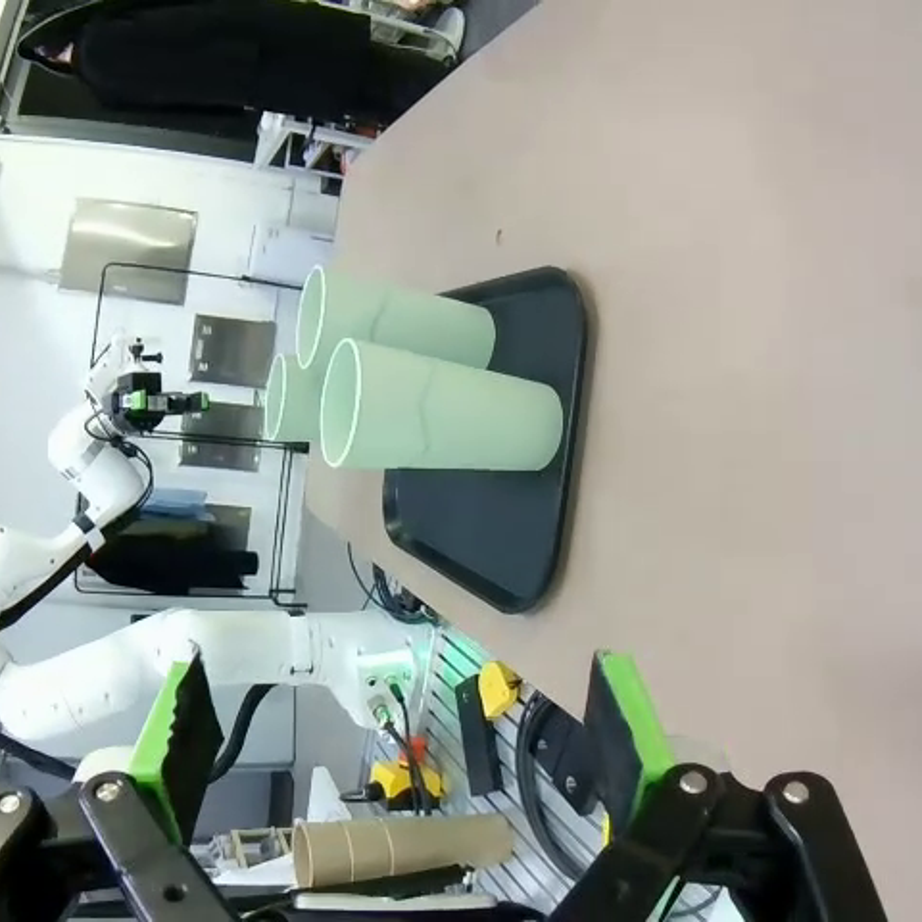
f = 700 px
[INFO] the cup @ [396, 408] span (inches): 6.8
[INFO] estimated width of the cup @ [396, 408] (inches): 2.8
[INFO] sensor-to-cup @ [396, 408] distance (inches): 17.0
